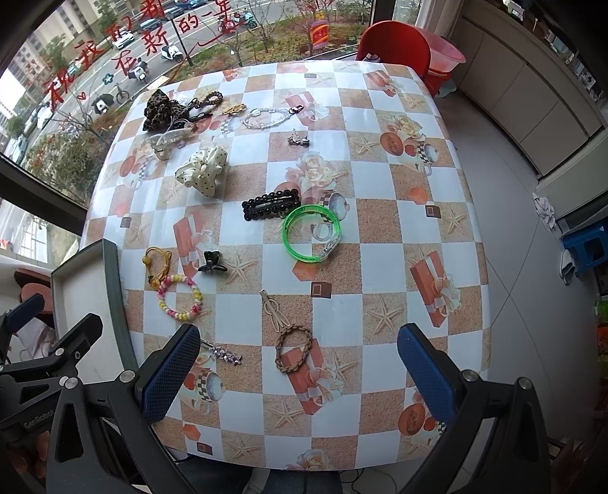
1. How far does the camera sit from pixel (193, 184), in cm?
29.3
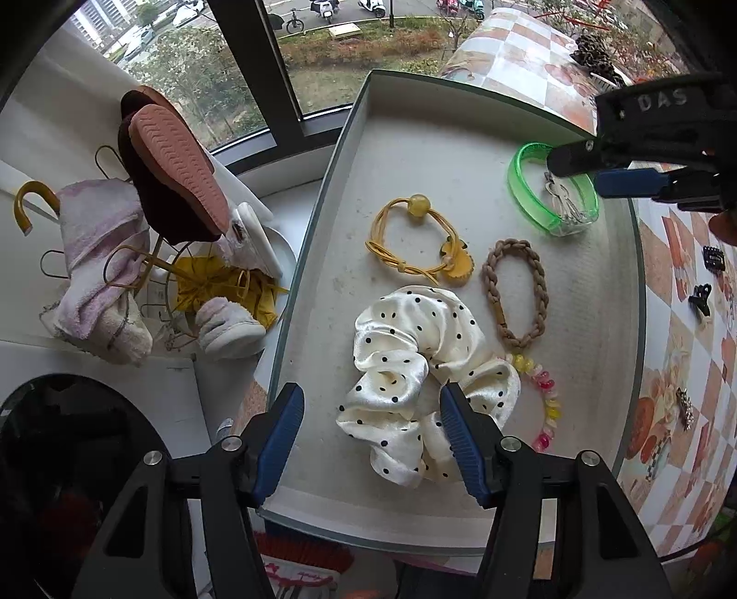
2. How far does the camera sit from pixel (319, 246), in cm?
14.9
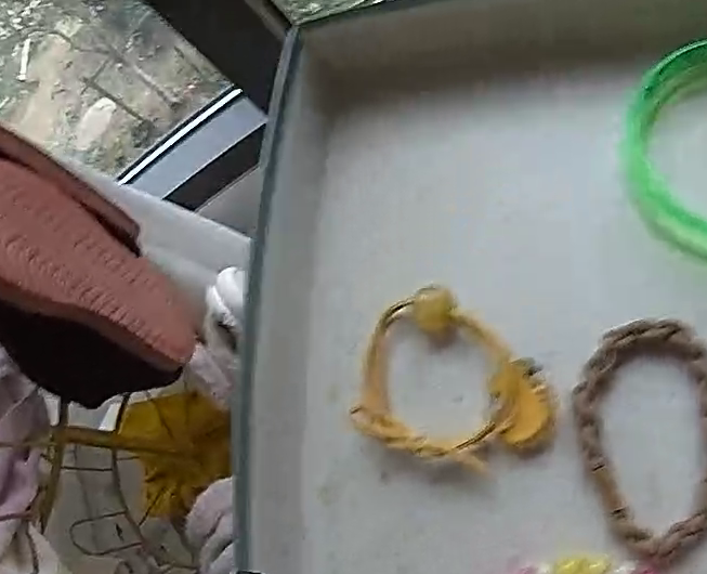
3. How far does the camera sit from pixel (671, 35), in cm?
19.8
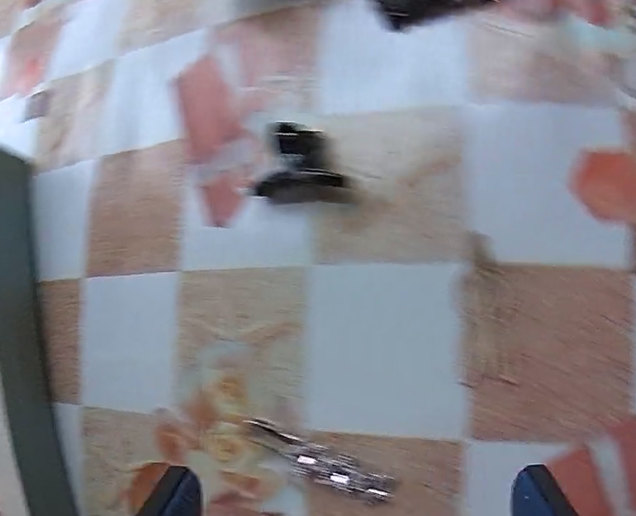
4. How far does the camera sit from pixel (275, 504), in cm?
19.5
